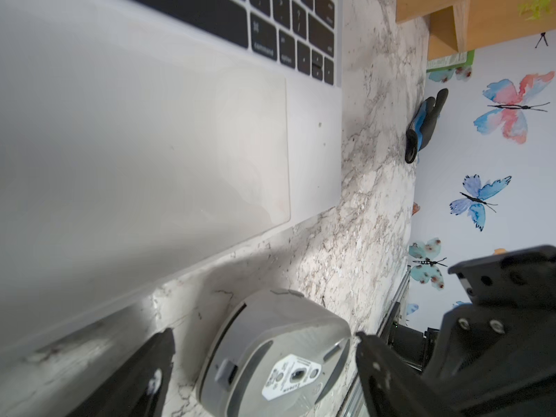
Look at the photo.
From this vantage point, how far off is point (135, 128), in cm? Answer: Its depth is about 7.9cm.
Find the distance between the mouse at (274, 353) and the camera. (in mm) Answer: 106mm or so.
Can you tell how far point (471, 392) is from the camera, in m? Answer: That's 0.116m.
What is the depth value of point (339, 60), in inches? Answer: Point (339, 60) sits about 7.9in away.
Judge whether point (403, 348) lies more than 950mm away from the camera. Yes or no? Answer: No
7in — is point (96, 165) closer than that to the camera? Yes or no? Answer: Yes
